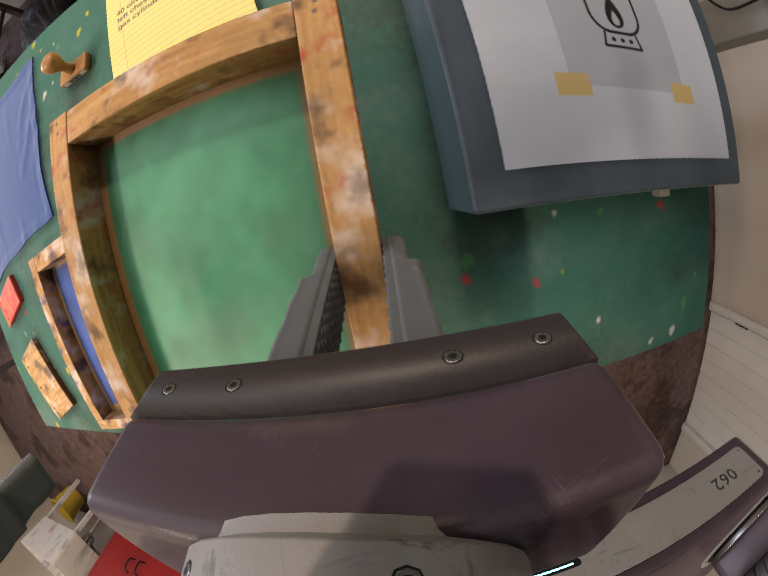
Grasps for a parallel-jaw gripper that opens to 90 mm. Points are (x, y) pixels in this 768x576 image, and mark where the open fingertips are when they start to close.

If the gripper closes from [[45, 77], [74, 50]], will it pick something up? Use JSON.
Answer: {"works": true}

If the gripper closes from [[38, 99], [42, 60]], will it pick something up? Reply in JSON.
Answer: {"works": false, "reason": "misses"}

